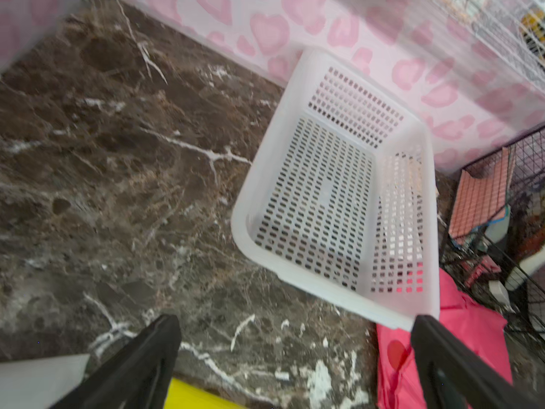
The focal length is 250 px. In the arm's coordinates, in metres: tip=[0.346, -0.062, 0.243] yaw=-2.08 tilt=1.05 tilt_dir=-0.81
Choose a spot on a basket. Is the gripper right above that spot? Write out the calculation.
Basket: pixel (333, 214)
Spot straight below the gripper: (201, 331)
Offset right in the picture ≈ 0.179 m
Offset up in the picture ≈ 0.159 m
Picture right, in the arm's axes = (cos(yaw), sin(yaw)) = (cos(-2.08), sin(-2.08)) = (-0.487, -0.873)
Picture up, in the arm's axes = (-sin(yaw), cos(yaw)) = (0.873, -0.487)
Move = offset right · picture right + offset up · picture up = 0.179 · (-0.487, -0.873) + 0.159 · (0.873, -0.487) = (0.052, -0.234) m
Goal = tip + move = (0.346, -0.062) + (0.052, -0.234) = (0.398, -0.296) m
Length of the move = √(0.052² + (-0.234)²) = 0.240 m
Lined up (within 0.02 m)? 0.240 ≥ 0.02, so no
